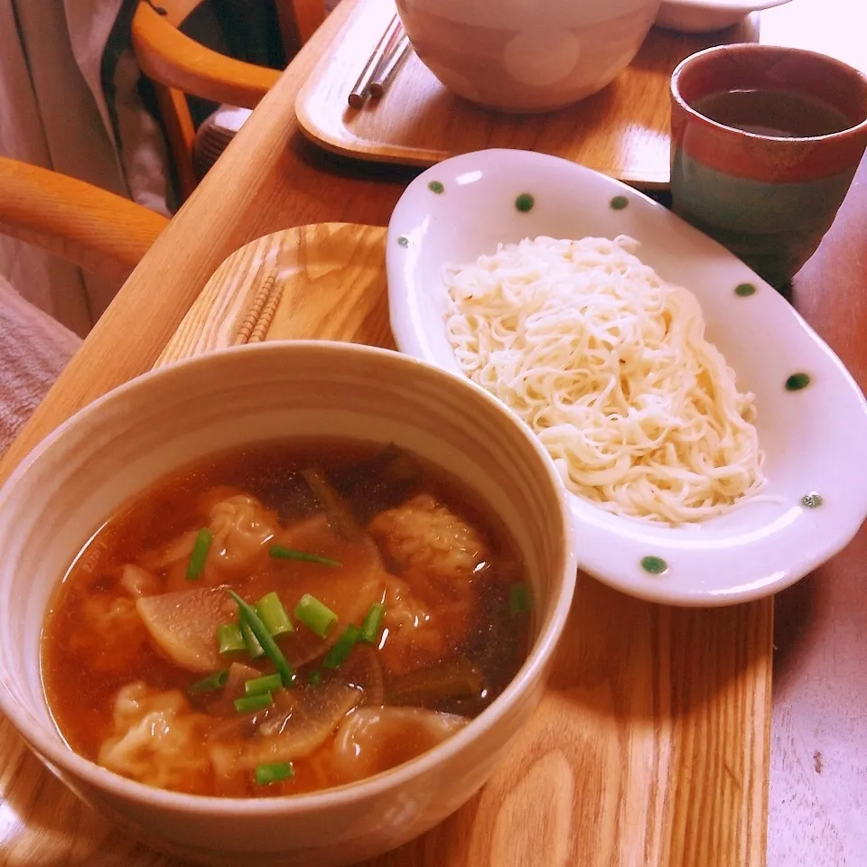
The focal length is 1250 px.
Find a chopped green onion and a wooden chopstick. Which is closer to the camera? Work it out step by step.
Chopped green onion: pixel (265, 639), depth ≈ 36.7 cm
Wooden chopstick: pixel (374, 63), depth ≈ 70.7 cm
Comparison: 36.7 < 70.7
Closer: chopped green onion
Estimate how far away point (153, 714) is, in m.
0.36
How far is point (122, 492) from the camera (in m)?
0.39
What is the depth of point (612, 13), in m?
0.63
